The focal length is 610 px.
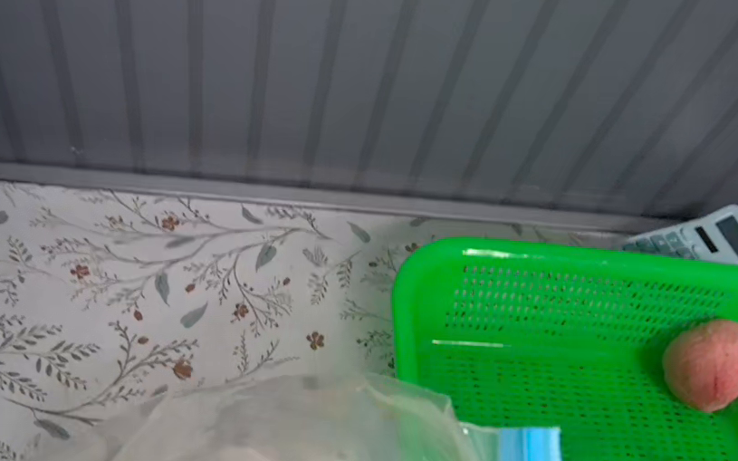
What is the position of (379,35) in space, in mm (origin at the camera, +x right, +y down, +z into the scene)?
(5, -141, 534)

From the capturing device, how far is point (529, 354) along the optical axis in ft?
1.843

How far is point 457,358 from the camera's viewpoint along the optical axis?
54.1cm

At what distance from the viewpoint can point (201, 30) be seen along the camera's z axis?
0.510m

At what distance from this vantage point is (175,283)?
0.526 m

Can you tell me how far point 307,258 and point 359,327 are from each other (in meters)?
0.083

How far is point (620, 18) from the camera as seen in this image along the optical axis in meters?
0.558

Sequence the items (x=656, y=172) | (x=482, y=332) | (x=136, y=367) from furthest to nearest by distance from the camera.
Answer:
1. (x=656, y=172)
2. (x=482, y=332)
3. (x=136, y=367)

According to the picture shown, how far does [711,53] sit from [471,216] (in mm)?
236

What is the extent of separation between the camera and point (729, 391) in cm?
52.0

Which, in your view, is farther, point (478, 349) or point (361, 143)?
point (361, 143)

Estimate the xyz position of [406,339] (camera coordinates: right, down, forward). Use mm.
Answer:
(25, 75, 433)

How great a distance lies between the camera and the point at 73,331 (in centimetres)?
47.4

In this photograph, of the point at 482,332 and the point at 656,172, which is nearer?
the point at 482,332

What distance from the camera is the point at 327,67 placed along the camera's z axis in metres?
0.546

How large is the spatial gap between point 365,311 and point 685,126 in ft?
1.174

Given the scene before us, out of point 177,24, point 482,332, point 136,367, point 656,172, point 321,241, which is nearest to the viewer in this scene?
point 136,367

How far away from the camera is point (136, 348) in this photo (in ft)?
1.568

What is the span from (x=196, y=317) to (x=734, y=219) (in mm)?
560

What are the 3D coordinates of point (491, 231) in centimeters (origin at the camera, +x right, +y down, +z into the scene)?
(12.4, 0.7, 66.0)

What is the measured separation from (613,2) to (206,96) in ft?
1.111

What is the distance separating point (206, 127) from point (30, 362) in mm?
249
